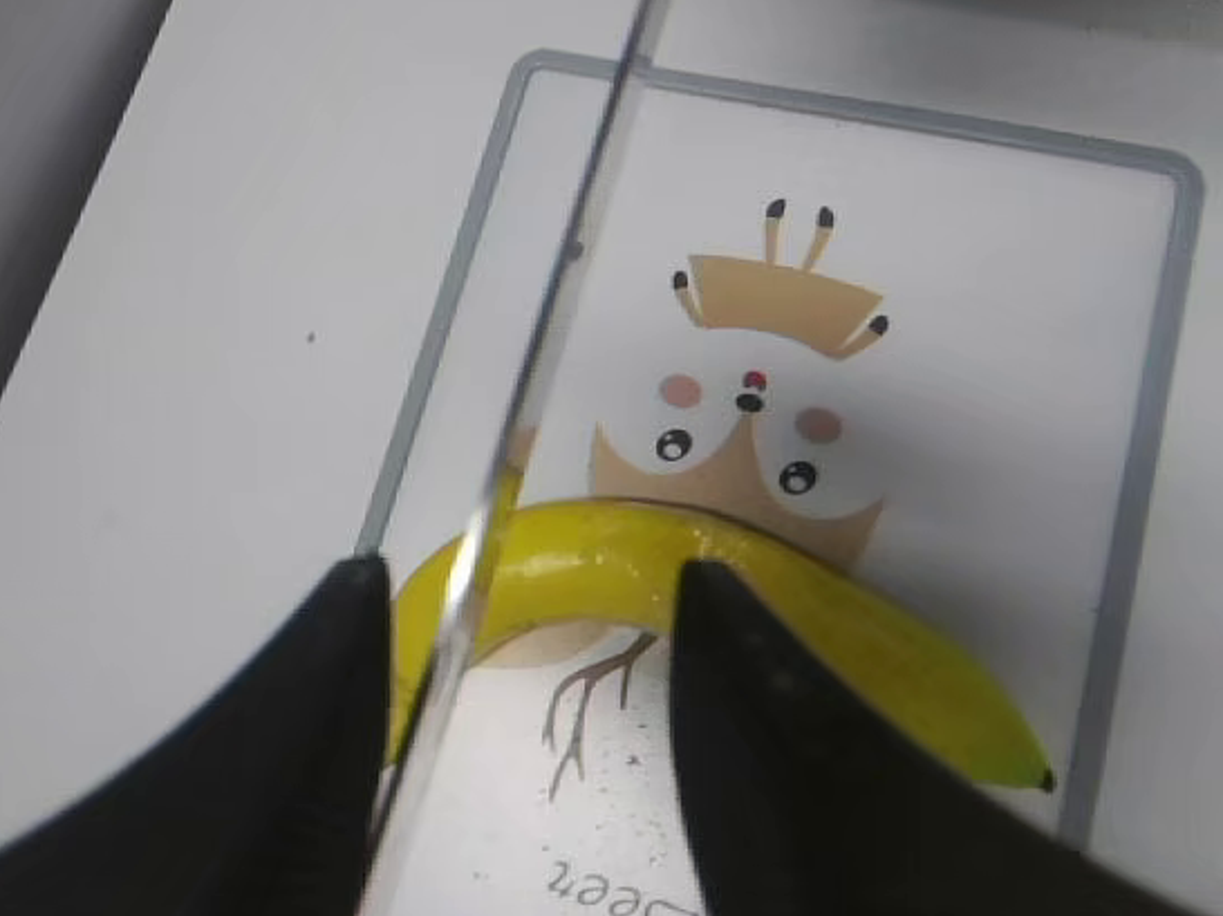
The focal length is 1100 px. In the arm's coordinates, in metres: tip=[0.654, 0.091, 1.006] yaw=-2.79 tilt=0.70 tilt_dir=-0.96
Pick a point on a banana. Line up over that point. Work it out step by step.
Banana: at (579, 558)
Where the gripper would land: (681, 692)
Error right in the picture ≈ -0.024 m
Error up in the picture ≈ 0.033 m
Picture right, in the arm's axes = (cos(yaw), sin(yaw)) = (cos(-2.79), sin(-2.79)) = (-0.939, -0.344)
Picture up, in the arm's axes = (-sin(yaw), cos(yaw)) = (0.344, -0.939)
Move = error right · picture right + error up · picture up = -0.024 · (-0.939, -0.344) + 0.033 · (0.344, -0.939) = (0.034, -0.023) m
New position = tip + move = (0.654, 0.091) + (0.034, -0.023) = (0.688, 0.068) m
Distance to move = √(0.034² + (-0.023)²) = 0.041 m
Already lined up (within 0.02 m)? 0.041 ≥ 0.02, so no
